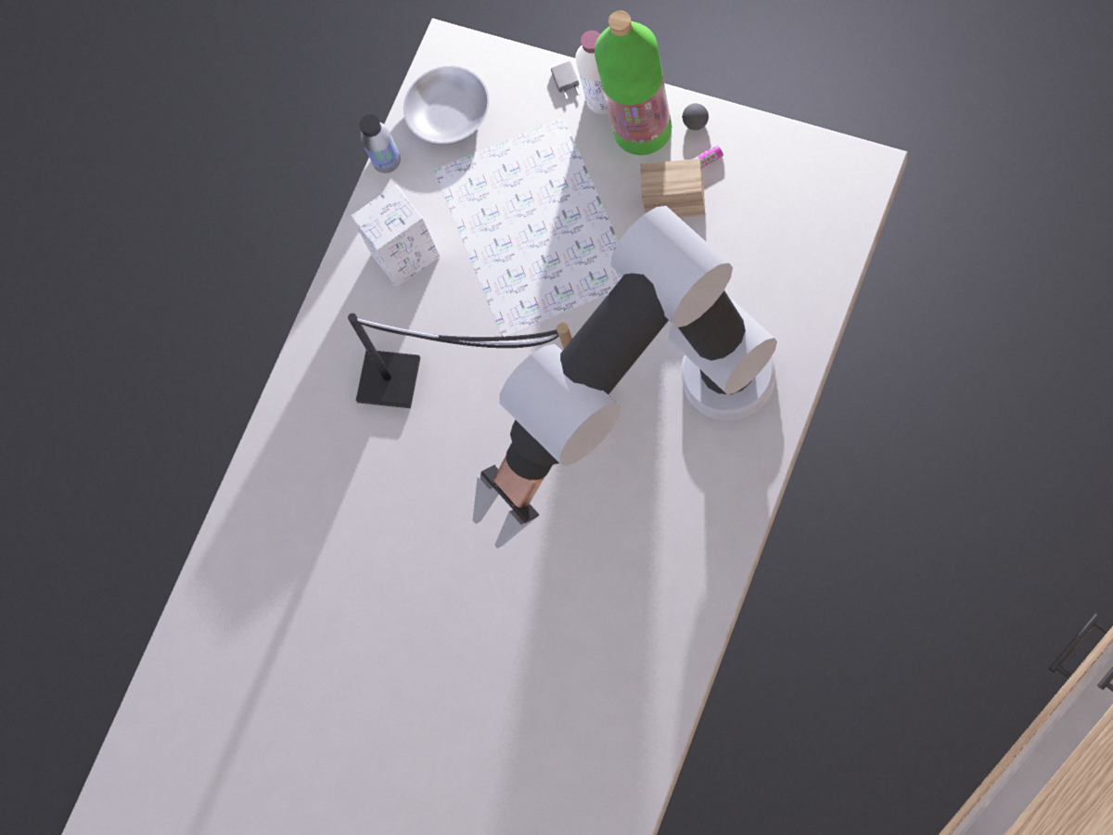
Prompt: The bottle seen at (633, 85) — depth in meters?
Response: 2.94 m

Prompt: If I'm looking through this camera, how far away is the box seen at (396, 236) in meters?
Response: 3.00 m

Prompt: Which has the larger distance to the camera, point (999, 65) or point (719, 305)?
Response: point (999, 65)

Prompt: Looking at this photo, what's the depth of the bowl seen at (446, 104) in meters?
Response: 3.20 m

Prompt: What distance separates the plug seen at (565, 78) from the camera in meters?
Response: 3.18 m

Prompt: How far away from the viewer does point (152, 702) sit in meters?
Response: 2.95 m

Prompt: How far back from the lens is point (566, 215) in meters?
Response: 3.12 m

